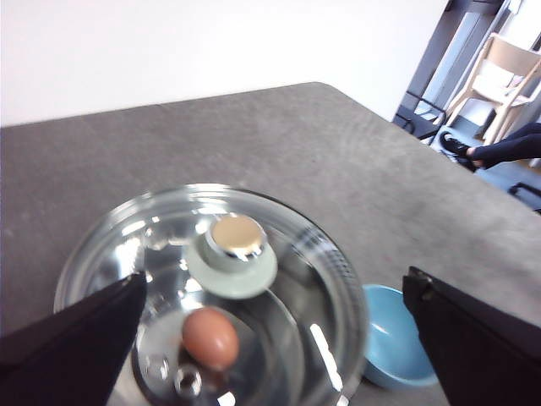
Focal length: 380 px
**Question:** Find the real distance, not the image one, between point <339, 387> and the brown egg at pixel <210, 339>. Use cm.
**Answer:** ~12.2cm

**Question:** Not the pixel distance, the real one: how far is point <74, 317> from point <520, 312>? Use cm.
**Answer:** ~65.8cm

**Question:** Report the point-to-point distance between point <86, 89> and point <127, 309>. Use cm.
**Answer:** ~68.2cm

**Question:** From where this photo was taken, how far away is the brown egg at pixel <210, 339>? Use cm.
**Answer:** ~33.9cm

